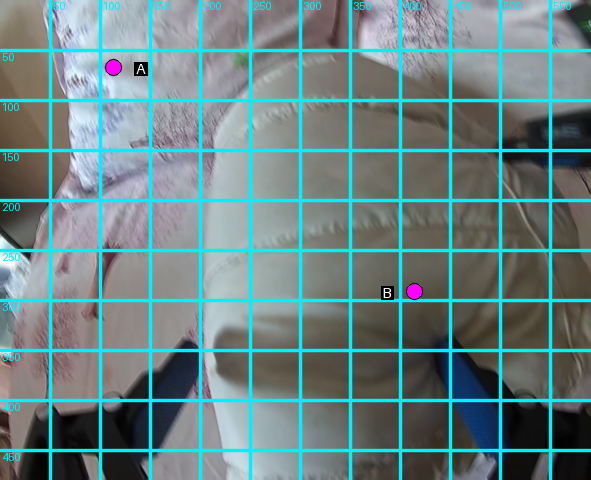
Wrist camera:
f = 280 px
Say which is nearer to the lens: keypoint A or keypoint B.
Keypoint B.
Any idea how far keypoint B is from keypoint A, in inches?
15.7 in.
